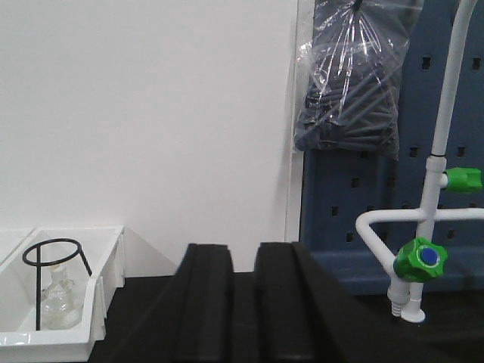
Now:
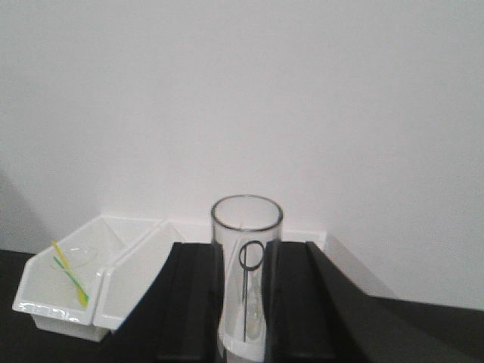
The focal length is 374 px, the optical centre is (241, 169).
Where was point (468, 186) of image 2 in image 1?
[231, 178]
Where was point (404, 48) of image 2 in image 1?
[177, 66]
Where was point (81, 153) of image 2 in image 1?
out of view
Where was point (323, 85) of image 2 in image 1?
[111, 92]
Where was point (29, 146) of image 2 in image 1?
out of view
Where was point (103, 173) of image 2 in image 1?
out of view
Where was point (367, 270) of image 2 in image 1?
[161, 255]
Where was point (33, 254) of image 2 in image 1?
out of view
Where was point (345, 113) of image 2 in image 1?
[133, 119]
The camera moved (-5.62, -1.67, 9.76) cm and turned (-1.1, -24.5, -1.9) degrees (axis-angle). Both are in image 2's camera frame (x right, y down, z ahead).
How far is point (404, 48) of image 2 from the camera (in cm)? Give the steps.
Match in image 1: (177, 66)
Lens distortion: small
With the camera's turn undone = (177, 66) rotated by (1.1, 24.5, 1.9) degrees = (344, 56)
Shift in x = 344 - 404 = -60 px
Pixels from centre = 344 - 241 = 103 px
Depth = (focal length * move right - pixels from centre * move ahead) / shift = (374 * (-5.62) - 103 * 9.76) / (-60) = (-2101.88 - 1005.28) / (-60) = -3107.16 / (-60) = 51.8 cm
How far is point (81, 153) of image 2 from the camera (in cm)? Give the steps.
Match in image 1: out of view, so can't triangulate
Depth ~ 76.3 cm
